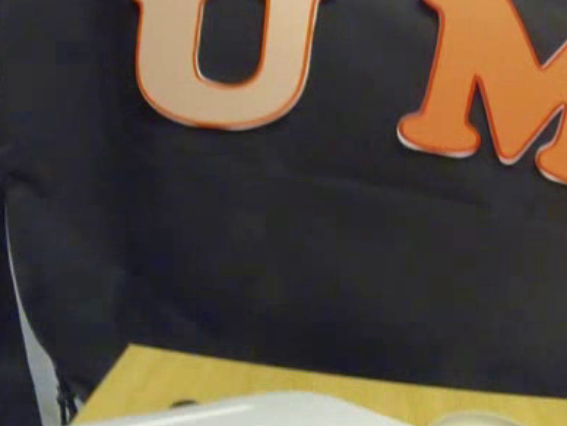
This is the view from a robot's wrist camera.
The surface at (x=330, y=111) — depth?
a: 419mm b: 593mm
b
Let me know the depth of the surface at (x=545, y=166).
a: 398mm b: 782mm c: 558mm
c
Quick one: depth of the surface at (x=387, y=87)?
a: 568mm b: 1011mm
a
